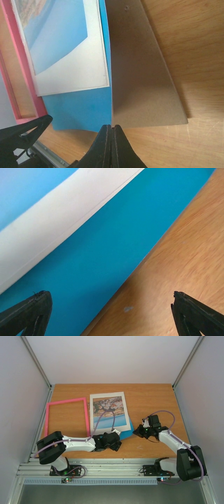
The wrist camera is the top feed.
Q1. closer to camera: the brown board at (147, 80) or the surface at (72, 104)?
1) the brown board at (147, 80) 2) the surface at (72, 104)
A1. 1

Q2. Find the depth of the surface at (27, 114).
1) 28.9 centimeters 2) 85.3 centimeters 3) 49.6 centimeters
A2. 3

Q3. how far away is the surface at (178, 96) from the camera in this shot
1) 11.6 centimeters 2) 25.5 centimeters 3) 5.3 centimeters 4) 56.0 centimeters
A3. 1

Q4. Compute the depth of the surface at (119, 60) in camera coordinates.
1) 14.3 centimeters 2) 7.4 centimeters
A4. 1

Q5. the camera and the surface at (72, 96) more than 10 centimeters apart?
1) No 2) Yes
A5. 2

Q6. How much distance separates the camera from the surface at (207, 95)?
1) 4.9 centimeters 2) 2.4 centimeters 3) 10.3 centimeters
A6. 3

